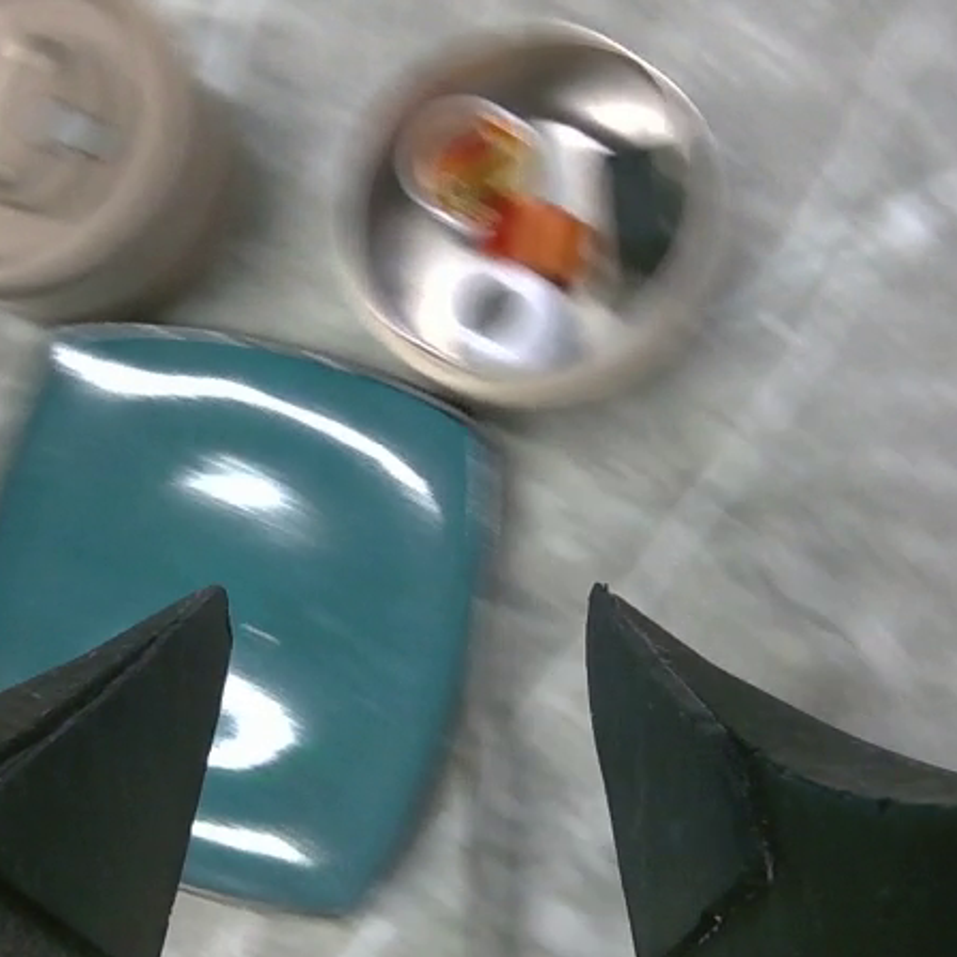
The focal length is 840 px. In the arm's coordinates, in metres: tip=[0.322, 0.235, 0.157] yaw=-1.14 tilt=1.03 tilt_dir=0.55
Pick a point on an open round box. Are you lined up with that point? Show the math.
Open round box: pixel (699, 236)
Going straight down, the gripper lands at: (501, 620)
Offset right in the picture ≈ 0.064 m
Offset up in the picture ≈ 0.108 m
Picture right, in the arm's axes = (cos(yaw), sin(yaw)) = (cos(-1.14), sin(-1.14)) = (0.418, -0.909)
Picture up, in the arm's axes = (-sin(yaw), cos(yaw)) = (0.909, 0.418)
Move = offset right × picture right + offset up × picture up = 0.064 × (0.418, -0.909) + 0.108 × (0.909, 0.418) = (0.125, -0.013) m
New position = tip + move = (0.322, 0.235) + (0.125, -0.013) = (0.447, 0.222) m
Length of the move = √(0.125² + (-0.013)²) = 0.126 m
Lined up (within 0.02 m)? 0.126 ≥ 0.02, so no
